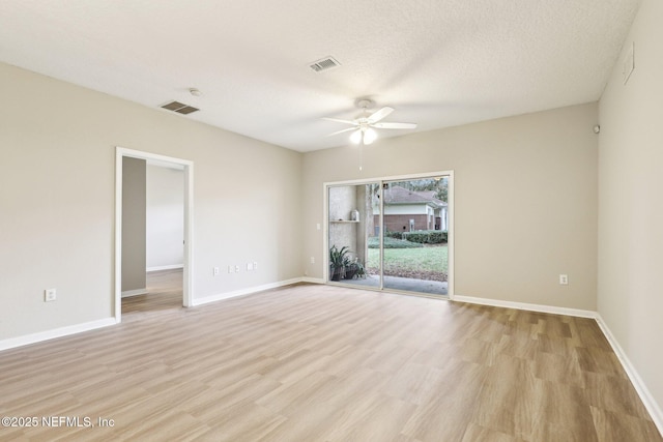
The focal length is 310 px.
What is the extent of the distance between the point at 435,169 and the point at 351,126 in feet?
5.14

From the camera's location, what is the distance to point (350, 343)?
3.23m

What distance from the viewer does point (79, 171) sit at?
142 inches

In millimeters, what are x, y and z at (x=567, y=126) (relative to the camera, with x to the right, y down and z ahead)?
(3180, -1272, 4230)

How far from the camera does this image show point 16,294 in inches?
124

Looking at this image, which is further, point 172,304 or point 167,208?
point 167,208

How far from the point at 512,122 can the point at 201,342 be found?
5022 mm

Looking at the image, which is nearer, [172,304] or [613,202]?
[613,202]

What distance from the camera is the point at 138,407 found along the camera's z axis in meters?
2.07

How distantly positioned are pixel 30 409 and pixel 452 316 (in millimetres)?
4144

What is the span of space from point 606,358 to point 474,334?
1090 mm

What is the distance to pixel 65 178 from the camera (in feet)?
11.5

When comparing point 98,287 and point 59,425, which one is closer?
point 59,425

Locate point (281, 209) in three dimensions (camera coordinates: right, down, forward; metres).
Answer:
(-1.02, -0.23, 6.36)

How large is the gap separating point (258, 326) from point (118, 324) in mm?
1746

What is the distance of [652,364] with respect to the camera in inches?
81.2

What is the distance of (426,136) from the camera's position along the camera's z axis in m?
5.34

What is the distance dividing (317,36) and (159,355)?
10.5 feet

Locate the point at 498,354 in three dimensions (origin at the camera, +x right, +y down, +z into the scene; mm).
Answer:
(1554, 1241, 2912)

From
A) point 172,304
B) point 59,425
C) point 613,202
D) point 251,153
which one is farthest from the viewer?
point 251,153

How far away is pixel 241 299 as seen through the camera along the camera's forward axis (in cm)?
512

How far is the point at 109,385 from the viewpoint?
2.37 metres

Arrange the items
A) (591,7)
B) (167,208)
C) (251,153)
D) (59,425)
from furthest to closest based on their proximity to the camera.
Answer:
(167,208) → (251,153) → (591,7) → (59,425)
